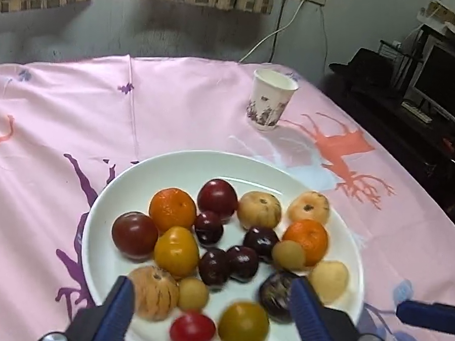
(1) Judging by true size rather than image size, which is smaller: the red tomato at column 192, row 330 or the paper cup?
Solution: The red tomato.
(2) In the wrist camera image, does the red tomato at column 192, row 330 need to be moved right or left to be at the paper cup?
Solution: Right.
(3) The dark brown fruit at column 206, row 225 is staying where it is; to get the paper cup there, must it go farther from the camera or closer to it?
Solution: Closer.
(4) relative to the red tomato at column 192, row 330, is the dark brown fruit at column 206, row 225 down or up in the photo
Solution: Up.
